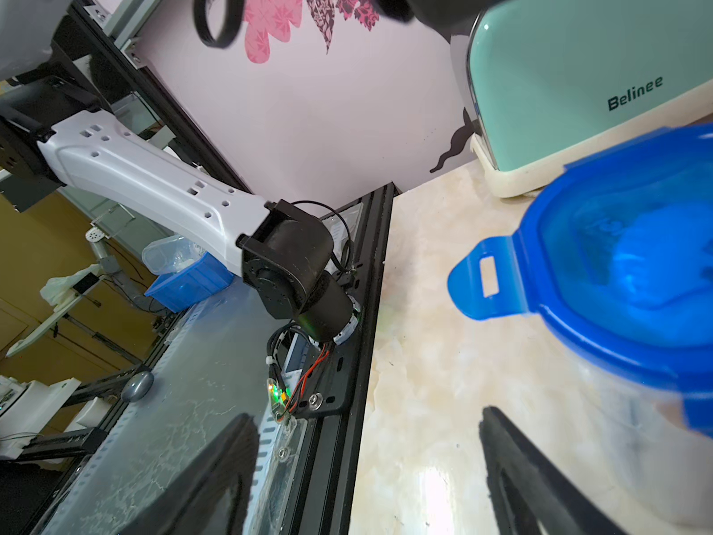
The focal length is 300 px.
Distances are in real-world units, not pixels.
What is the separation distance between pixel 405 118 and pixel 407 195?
125 millimetres

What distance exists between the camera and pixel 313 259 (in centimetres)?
28.9

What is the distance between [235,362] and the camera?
0.47m

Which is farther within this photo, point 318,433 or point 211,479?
point 318,433

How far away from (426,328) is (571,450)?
145 mm

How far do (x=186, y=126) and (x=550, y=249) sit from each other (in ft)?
2.13

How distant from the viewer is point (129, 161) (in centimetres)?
27.8

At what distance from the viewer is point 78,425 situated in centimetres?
61.4

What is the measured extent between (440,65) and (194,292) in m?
0.67

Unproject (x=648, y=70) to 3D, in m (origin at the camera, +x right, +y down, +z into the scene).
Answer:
(0.264, -0.165, 0.254)

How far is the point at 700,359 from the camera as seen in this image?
0.07 meters

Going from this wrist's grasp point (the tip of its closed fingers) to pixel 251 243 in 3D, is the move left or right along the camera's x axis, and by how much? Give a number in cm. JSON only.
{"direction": "left", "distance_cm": 9.7}

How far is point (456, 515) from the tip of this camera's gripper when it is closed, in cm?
15.1

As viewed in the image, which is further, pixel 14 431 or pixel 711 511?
pixel 14 431

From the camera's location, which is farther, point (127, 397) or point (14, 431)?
point (14, 431)

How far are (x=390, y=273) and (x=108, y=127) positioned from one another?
328mm

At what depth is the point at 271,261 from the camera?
0.27 m

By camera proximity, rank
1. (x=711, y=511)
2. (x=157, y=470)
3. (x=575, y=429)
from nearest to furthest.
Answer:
(x=711, y=511) → (x=575, y=429) → (x=157, y=470)

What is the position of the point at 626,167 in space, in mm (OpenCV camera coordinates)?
(107, -37, 112)

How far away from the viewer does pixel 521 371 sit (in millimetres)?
226

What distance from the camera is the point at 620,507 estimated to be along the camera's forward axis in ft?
0.51

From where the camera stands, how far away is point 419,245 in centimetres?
40.5

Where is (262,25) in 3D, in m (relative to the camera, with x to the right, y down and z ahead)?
(-0.148, -0.358, 0.468)

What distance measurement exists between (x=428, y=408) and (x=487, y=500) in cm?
7.1

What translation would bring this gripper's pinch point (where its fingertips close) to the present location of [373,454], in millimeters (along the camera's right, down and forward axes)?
(10, 96, 154)

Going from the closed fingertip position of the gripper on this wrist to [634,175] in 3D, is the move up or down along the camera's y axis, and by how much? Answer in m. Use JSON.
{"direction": "up", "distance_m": 0.080}

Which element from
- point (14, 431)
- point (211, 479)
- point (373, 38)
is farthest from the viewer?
point (14, 431)
